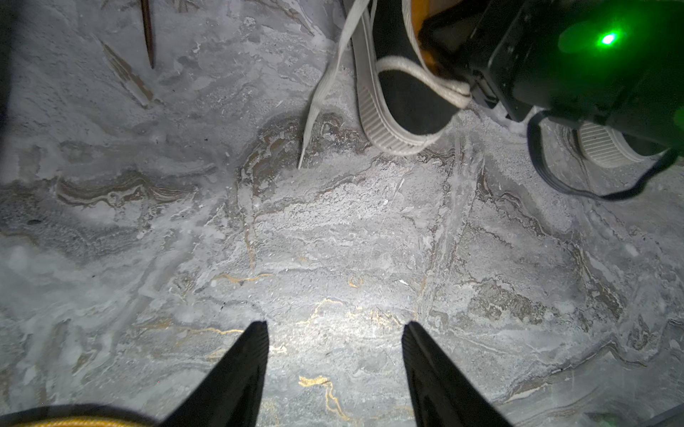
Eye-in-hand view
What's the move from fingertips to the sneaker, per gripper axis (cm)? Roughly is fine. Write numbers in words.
right six centimetres, up seven centimetres and forward sixteen centimetres

